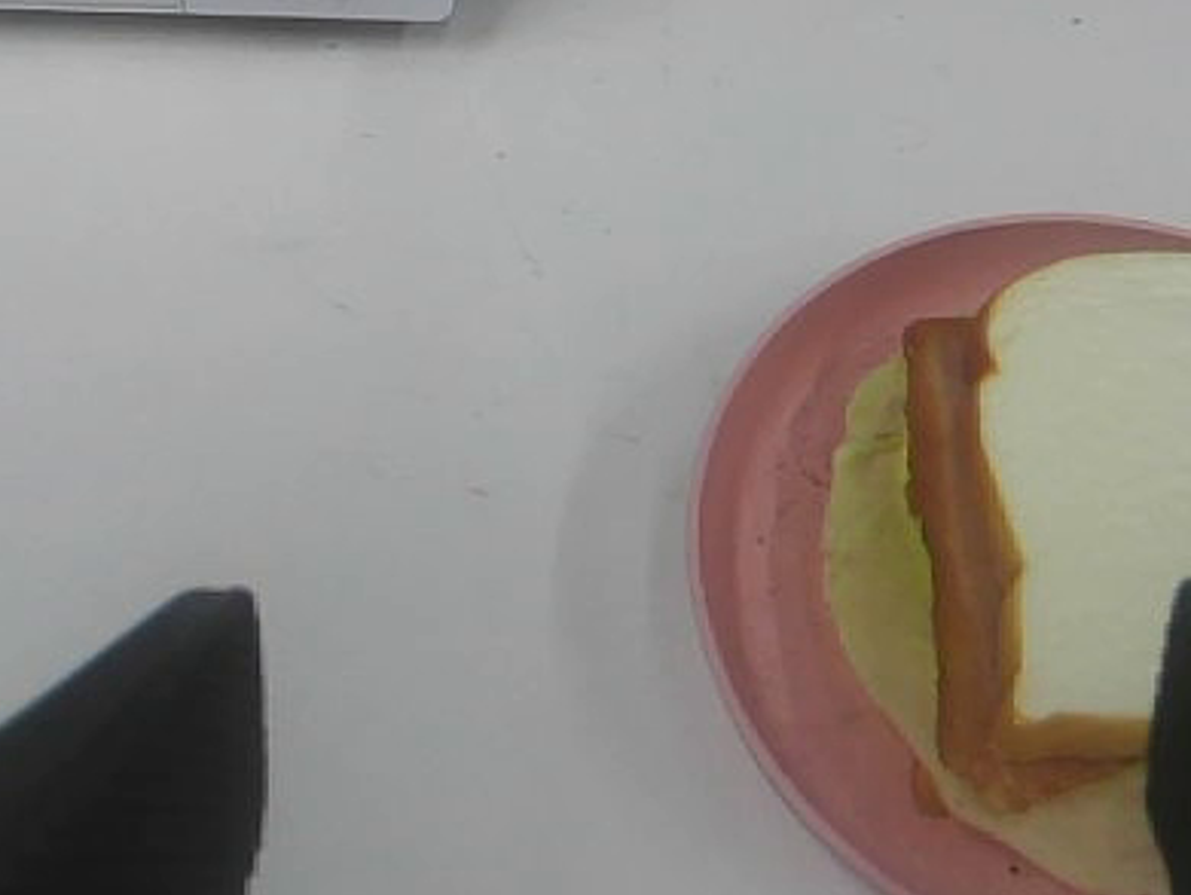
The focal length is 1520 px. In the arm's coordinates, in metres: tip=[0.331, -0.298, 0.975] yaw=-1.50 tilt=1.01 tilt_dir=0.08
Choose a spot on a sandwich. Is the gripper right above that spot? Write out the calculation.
Sandwich: at (1168, 511)
Spot straight below the gripper: below the image
Error right in the image ~ 0.109 m
Error up in the image ~ 0.124 m
Image right, in the arm's axes = (cos(yaw), sin(yaw)) = (cos(-1.50), sin(-1.50)) = (0.071, -0.997)
Image up, in the arm's axes = (-sin(yaw), cos(yaw)) = (0.997, 0.071)
Move = error right * image right + error up * image up = 0.109 * (0.071, -0.997) + 0.124 * (0.997, 0.071) = (0.131, -0.100) m
Goal = tip + move = (0.331, -0.298) + (0.131, -0.100) = (0.462, -0.398) m
Distance to move = sqrt(0.131**2 + (-0.100)**2) = 0.165 m
Lined up (within 0.02 m)? 0.165 >= 0.02, so no
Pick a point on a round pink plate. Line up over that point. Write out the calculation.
Round pink plate: at (755, 545)
Spot straight below the gripper: below the image
Error right in the image ~ 0.015 m
Error up in the image ~ 0.140 m
Image right, in the arm's axes = (cos(yaw), sin(yaw)) = (cos(-1.50), sin(-1.50)) = (0.071, -0.997)
Image up, in the arm's axes = (-sin(yaw), cos(yaw)) = (0.997, 0.071)
Move = error right * image right + error up * image up = 0.015 * (0.071, -0.997) + 0.140 * (0.997, 0.071) = (0.141, -0.005) m
Goal = tip + move = (0.331, -0.298) + (0.141, -0.005) = (0.472, -0.303) m
Distance to move = sqrt(0.141**2 + (-0.005)**2) = 0.141 m
Lined up already (within 0.02 m)? 0.141 >= 0.02, so no
